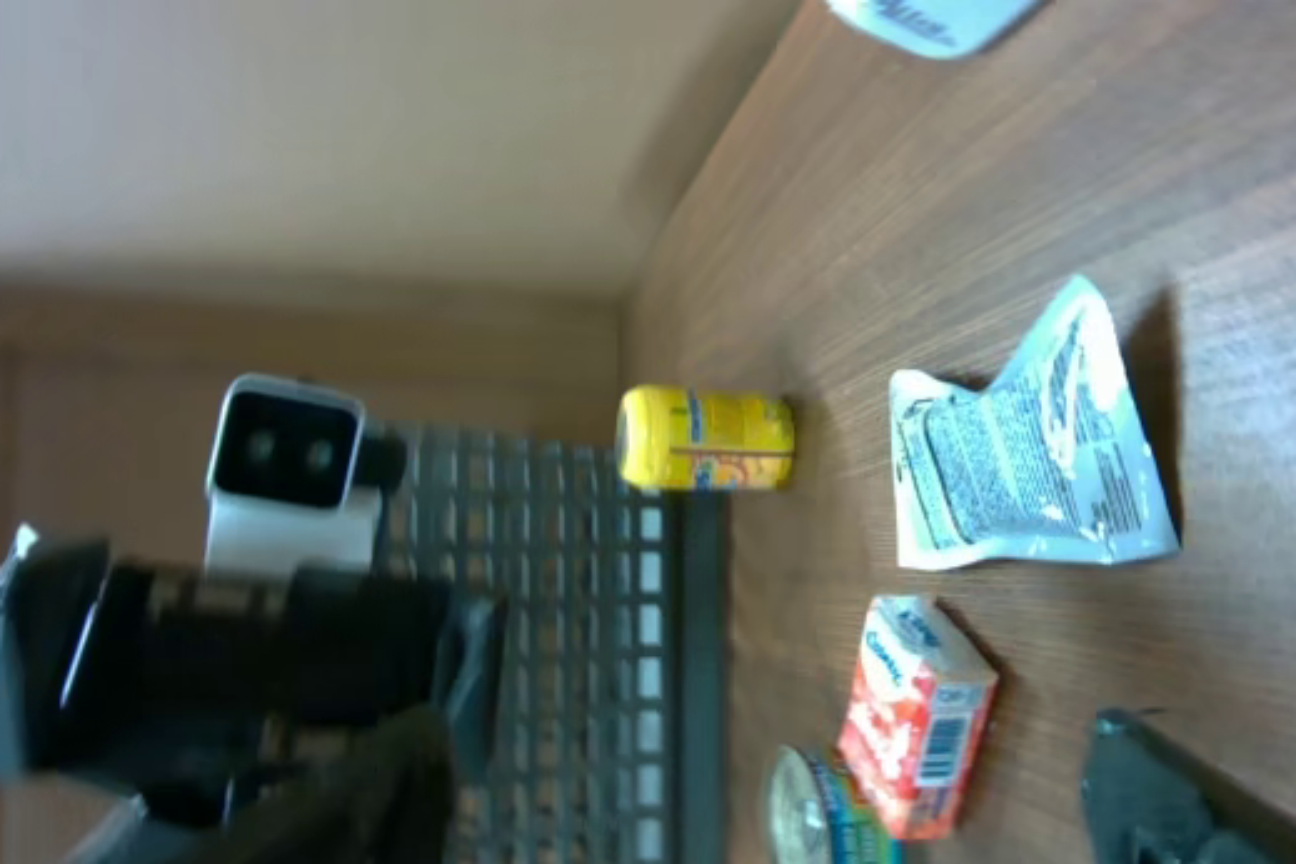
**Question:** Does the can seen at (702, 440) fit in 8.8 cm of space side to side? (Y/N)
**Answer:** Y

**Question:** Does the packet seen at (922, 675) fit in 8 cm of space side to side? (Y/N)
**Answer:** Y

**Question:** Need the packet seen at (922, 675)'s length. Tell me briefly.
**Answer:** Somewhere around 8.0 cm.

